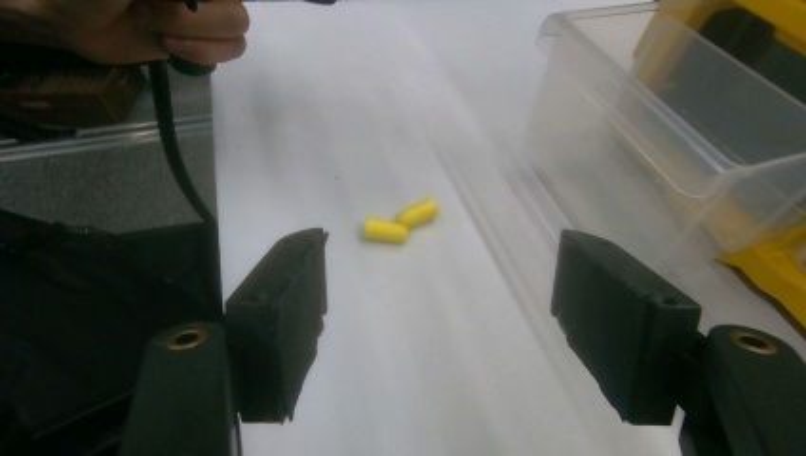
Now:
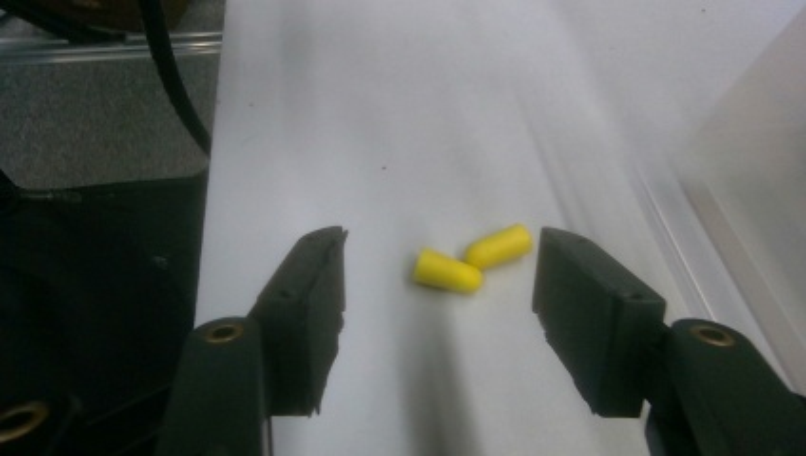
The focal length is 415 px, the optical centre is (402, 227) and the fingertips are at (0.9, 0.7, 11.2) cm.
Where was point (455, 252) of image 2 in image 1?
[390, 217]
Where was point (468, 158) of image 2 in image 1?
[392, 164]
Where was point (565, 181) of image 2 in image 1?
[458, 172]
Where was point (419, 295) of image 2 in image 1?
[368, 248]
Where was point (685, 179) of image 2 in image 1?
[535, 167]
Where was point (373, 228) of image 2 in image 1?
[333, 213]
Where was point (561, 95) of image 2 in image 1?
[450, 122]
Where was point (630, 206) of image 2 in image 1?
[502, 185]
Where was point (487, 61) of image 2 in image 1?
[398, 107]
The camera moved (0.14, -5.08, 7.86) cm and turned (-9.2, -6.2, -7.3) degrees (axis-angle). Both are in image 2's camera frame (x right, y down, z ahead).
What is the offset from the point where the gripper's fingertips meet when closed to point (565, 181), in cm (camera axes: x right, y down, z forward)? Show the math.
Match in image 1: (458, 172)
Lens distortion: small
Corrected for the turn = (458, 172) rotated by (9.2, 6.2, 7.3) degrees = (519, 111)
Disparity in y = 111 - 181 = -70 px
Pixels from centre = 111 - 227 = -116 px
Depth = (focal length · move down - pixels from centre · move ahead) / disparity = (415 · (-5.08) - (-116) · 7.86) / (-70) = (-2108.2 - (-911.76)) / (-70) = -1196.44 / (-70) = 17.1 cm
Right of the camera = (x - centre x) · depth / focal length = (565 - 402) · 17.1 / 415 = 6.7 cm
Down from the camera = (y - centre y) · depth / focal length = (181 - 227) · 17.1 / 415 = -1.9 cm
Offset = (right, down, depth) - fingertips = (6.7, -1.9, 17.1) - (0.9, 0.7, 11.2) = (5.8, -2.6, 5.9) cm
Between the fingers? no
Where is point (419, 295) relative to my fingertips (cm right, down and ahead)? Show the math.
Match in image 1: (368, 248)
Lens distortion: small
Corrected for the turn = (368, 248) rotated by (9.2, 6.2, 7.3) degrees = (415, 180)
Disparity in y = 180 - 295 = -115 px
Pixels from centre = 180 - 227 = -47 px
Depth = (focal length · move down - pixels from centre · move ahead) / disparity = (415 · (-5.08) - (-47) · 7.86) / (-115) = (-2108.2 - (-369.42)) / (-115) = -1738.78 / (-115) = 15.1 cm
Right of the camera = (x - centre x) · depth / focal length = (419 - 402) · 15.1 / 415 = 0.6 cm
Down from the camera = (y - centre y) · depth / focal length = (295 - 227) · 15.1 / 415 = 2.5 cm
Offset = (right, down, depth) - fingertips = (0.6, 2.5, 15.1) - (0.9, 0.7, 11.2) = (-0.3, 1.8, 3.9) cm
Between the fingers? no
